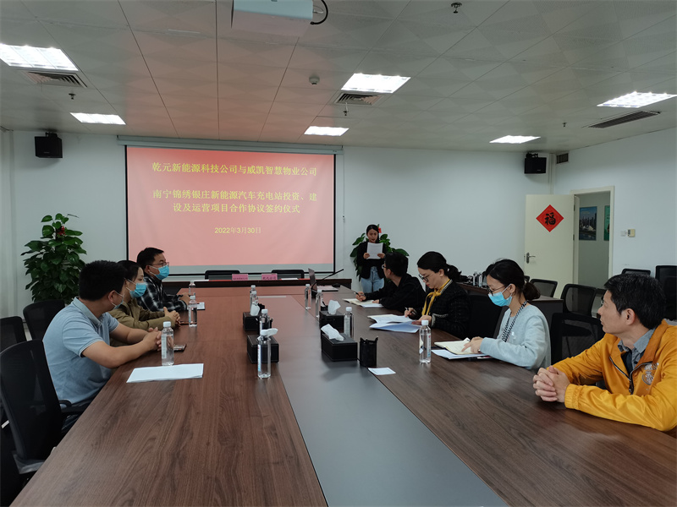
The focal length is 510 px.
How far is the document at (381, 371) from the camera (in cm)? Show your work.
Endpoints: (370, 372), (394, 371)
True size ~ 11.0 cm
Apparent size = sqrt((394 - 370)**2 + (372 - 371)**2) = 24 px
Distance = focal length * true size / apparent size = 510 * 11.0 / 24 = 233.8 cm
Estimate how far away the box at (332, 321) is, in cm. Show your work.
Endpoints: (318, 321), (344, 321)
True size ~ 16.5 cm
Apparent size = 344 - 318 = 26 px
Distance = focal length * true size / apparent size = 510 * 16.5 / 26 = 323.7 cm
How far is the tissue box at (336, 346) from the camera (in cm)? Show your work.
Endpoints: (320, 346), (357, 346)
True size ~ 18.9 cm
Apparent size = 357 - 320 = 37 px
Distance = focal length * true size / apparent size = 510 * 18.9 / 37 = 260.5 cm
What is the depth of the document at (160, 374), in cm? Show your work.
Endpoints: (130, 375), (203, 369)
True size ~ 33.0 cm
Apparent size = sqrt((203 - 130)**2 + (375 - 369)**2) = 73 px
Distance = focal length * true size / apparent size = 510 * 33.0 / 73 = 230.5 cm
